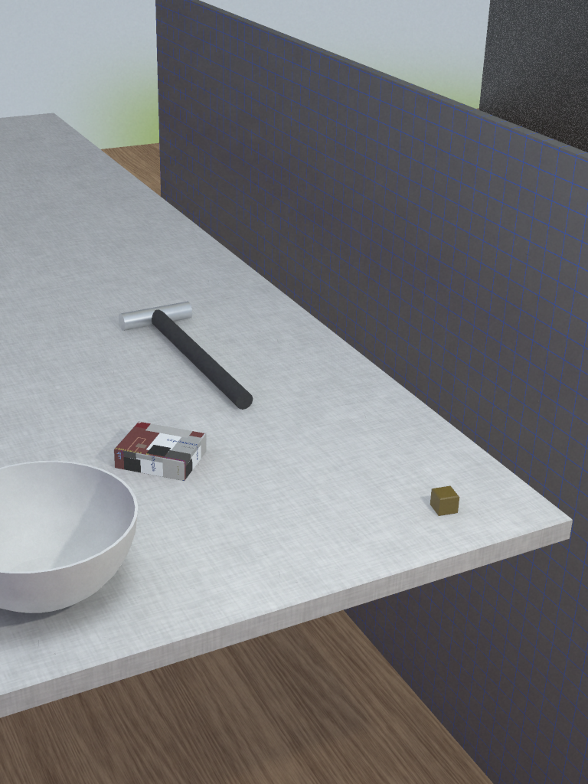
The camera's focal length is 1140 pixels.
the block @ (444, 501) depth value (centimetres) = 129
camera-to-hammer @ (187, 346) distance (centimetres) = 162
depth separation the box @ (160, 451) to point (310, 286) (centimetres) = 105
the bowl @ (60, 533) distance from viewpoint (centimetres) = 122
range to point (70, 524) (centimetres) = 122
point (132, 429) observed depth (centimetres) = 140
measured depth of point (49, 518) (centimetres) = 122
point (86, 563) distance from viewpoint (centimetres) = 106
